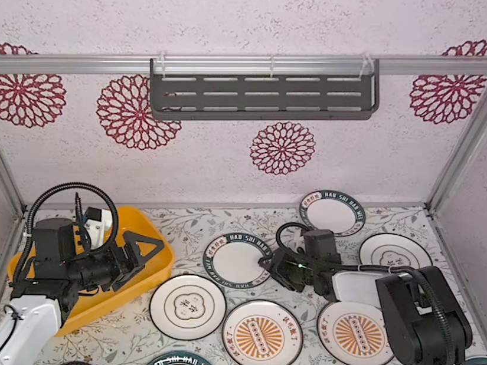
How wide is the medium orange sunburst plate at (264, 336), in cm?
17.5
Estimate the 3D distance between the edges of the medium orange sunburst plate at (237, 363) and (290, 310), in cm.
17.3
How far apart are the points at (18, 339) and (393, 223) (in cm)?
102.3
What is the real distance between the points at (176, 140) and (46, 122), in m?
0.320
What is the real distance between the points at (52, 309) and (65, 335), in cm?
40.8
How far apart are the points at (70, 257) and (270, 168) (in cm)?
68.1
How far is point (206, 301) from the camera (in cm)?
103.9
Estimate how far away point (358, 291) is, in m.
0.751
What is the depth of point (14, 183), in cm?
122.2
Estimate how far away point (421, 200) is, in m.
1.297
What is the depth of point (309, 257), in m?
0.914
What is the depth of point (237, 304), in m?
1.034
